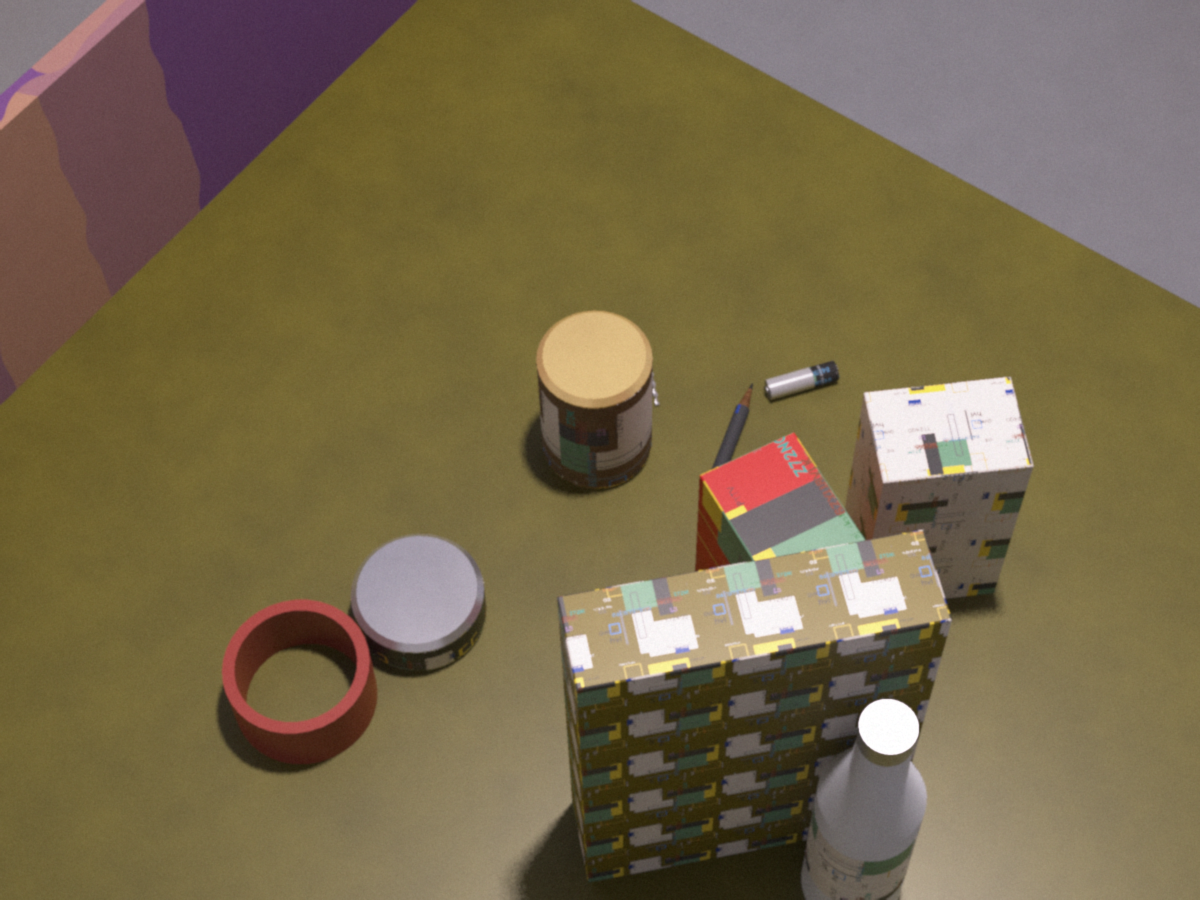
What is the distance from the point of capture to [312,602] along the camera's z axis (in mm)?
1347

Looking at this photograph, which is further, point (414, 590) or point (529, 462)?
point (529, 462)

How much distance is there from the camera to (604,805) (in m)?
1.198

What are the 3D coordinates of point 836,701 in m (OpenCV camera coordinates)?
(0.125, 0.133, 1.137)

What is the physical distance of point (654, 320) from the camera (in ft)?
4.957

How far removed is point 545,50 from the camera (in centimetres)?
164.1

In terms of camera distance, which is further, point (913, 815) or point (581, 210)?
point (581, 210)

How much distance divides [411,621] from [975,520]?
0.357 meters

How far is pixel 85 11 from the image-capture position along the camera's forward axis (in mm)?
2604

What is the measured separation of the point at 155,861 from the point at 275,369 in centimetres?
36.1

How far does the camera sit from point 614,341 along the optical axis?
53.94 inches

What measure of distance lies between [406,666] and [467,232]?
35.1cm

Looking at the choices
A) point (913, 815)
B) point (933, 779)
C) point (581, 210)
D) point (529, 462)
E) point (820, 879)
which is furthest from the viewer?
point (581, 210)

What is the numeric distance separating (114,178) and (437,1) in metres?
0.337

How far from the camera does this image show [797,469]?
4.127 ft

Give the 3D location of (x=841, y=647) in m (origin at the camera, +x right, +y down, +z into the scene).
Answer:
(0.121, 0.099, 1.079)

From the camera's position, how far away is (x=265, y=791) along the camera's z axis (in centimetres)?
133.4

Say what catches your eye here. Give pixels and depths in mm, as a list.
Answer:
- can (419, 601): 1361 mm
